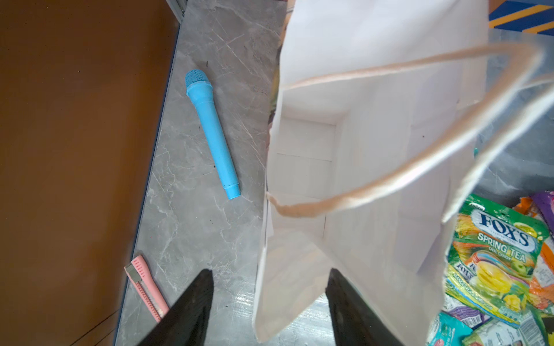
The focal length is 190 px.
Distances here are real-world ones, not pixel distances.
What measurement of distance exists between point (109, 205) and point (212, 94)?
0.261 m

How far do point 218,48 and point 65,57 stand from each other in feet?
0.799

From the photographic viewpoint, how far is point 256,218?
1.208 ft

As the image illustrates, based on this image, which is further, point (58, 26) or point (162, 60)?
point (162, 60)

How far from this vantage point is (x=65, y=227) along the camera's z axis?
10.88 inches

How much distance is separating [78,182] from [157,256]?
0.565 ft

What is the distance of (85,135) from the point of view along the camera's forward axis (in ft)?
0.937

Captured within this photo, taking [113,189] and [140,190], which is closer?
[113,189]

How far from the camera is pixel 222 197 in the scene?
0.373m

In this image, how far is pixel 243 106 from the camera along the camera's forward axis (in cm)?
39.1

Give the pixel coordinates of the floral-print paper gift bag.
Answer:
(375,144)

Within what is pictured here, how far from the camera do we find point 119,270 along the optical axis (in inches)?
14.55

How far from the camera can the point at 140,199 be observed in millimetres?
405

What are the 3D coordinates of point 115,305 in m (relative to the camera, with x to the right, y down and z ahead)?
(-0.297, 0.243, 0.370)

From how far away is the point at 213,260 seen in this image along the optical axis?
14.29 inches

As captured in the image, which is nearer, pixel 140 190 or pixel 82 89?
pixel 82 89

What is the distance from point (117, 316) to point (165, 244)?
157mm

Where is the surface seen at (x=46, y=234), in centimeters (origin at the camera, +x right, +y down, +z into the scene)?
(-29.5, 8.0, 25.4)
